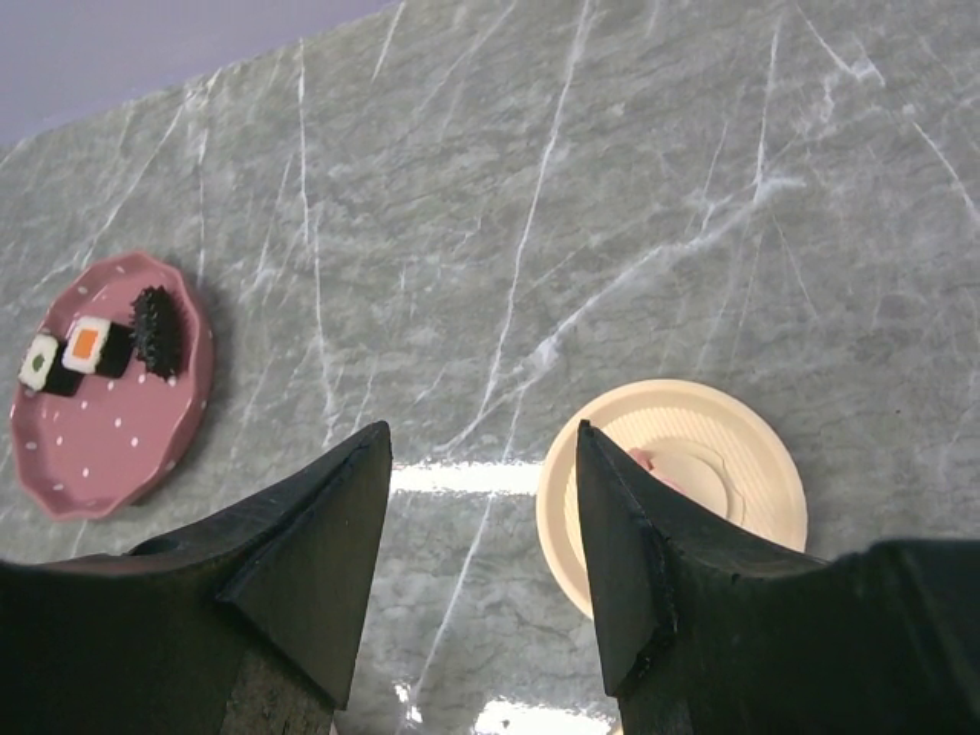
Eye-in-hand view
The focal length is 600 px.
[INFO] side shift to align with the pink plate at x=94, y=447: Left 11 in
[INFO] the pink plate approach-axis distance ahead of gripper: 6 in
